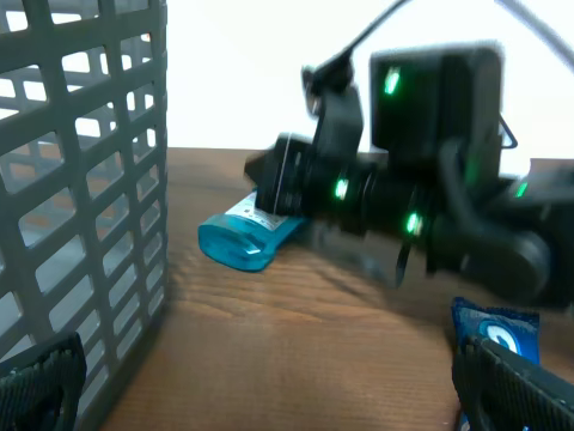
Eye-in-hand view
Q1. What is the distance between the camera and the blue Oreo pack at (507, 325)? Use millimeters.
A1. 282 mm.

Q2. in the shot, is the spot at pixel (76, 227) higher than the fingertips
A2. Yes.

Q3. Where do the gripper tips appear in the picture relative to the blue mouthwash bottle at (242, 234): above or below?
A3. Below.

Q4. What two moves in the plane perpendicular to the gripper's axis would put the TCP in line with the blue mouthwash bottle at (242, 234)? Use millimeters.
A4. Left: 22 mm and down: 97 mm.

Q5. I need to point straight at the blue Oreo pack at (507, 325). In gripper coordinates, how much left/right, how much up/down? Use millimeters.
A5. Right: 177 mm and down: 124 mm.

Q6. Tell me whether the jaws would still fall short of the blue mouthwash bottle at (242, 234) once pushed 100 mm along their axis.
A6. Yes.

